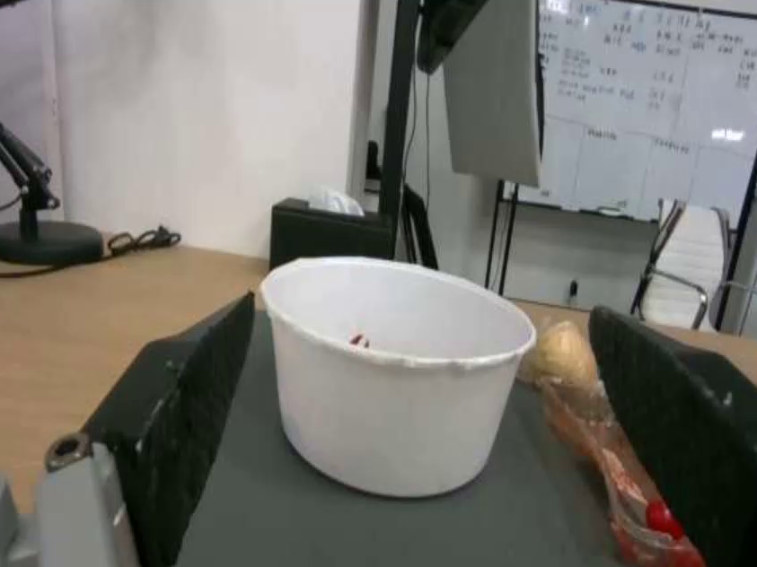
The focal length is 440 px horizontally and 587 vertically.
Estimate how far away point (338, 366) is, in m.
0.283
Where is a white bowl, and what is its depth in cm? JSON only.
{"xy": [397, 416], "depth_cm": 28.8}
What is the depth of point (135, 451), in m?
0.072
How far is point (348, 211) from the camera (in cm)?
76.7
